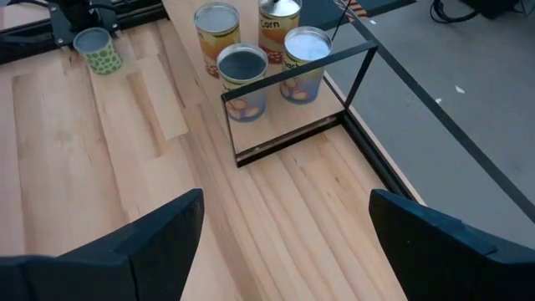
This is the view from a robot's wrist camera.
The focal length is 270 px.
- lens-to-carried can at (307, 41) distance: 38.5 centimeters
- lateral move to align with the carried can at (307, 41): right 5.0 centimeters
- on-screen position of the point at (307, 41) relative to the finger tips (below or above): above
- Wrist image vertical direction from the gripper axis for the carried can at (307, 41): up
